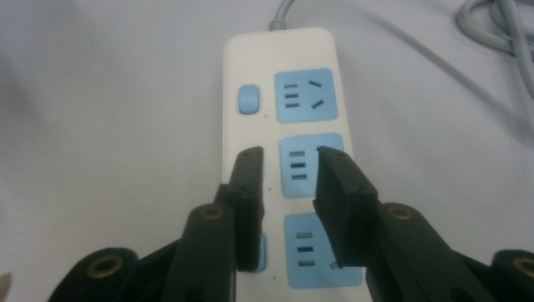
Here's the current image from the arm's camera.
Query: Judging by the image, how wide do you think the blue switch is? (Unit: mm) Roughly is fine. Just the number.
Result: 12
